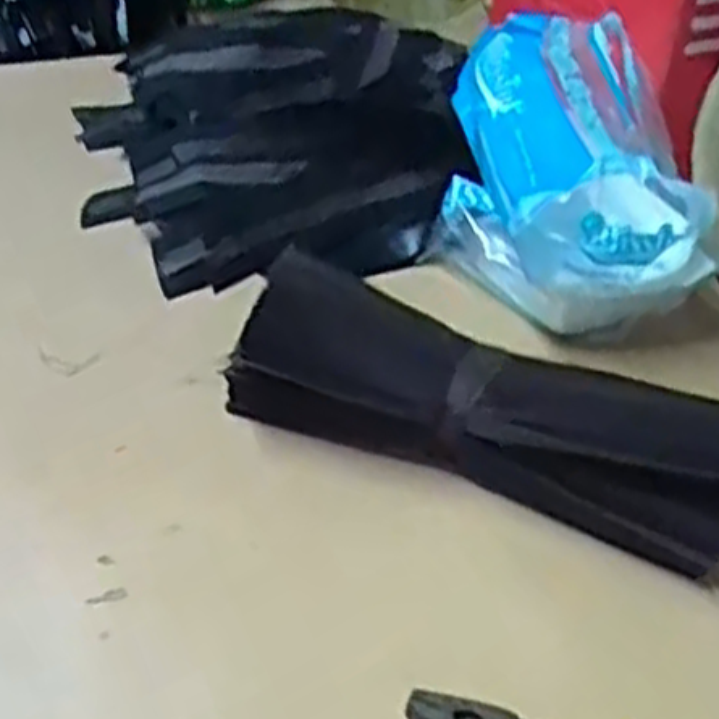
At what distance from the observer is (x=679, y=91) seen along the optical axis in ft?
2.621

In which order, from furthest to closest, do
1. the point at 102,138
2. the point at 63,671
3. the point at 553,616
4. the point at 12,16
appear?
1. the point at 12,16
2. the point at 102,138
3. the point at 553,616
4. the point at 63,671

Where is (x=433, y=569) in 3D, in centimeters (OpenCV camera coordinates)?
(3.6, 10.1, 55.3)

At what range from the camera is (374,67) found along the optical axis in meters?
0.821

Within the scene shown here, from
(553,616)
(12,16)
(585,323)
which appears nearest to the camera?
(553,616)

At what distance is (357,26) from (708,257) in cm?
30.9

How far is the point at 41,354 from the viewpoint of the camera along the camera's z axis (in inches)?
25.35

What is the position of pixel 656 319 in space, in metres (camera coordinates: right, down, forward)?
(0.189, -0.026, 0.744)

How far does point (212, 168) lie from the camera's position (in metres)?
0.780

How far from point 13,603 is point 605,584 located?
0.280 meters

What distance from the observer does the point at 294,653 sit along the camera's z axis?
20.05 inches

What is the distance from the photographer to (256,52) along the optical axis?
2.677 ft

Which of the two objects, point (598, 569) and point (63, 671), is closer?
point (63, 671)

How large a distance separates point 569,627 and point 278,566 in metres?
0.139

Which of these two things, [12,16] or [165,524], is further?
[12,16]

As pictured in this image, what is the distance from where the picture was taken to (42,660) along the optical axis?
1.609 ft

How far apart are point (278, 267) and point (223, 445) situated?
106mm

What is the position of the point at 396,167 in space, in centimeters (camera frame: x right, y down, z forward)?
(2.6, -13.5, 81.2)

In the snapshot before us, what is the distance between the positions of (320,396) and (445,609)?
136 millimetres

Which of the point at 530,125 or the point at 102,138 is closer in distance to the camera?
the point at 530,125

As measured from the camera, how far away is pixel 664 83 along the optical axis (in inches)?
31.22

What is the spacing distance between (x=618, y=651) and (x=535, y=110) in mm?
354

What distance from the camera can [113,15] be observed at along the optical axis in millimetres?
1104
